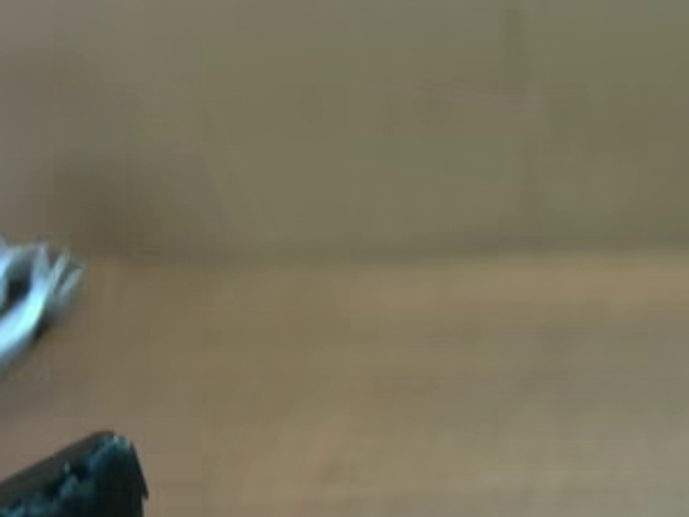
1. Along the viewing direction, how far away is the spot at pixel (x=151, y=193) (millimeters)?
789 millimeters
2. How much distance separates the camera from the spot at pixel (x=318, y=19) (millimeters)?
622 millimeters
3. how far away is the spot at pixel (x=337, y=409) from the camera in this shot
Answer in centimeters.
56.4 centimeters
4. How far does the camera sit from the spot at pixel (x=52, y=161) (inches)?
31.8 inches
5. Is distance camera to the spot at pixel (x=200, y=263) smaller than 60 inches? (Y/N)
Y
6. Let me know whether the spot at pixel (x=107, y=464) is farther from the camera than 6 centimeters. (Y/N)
Y
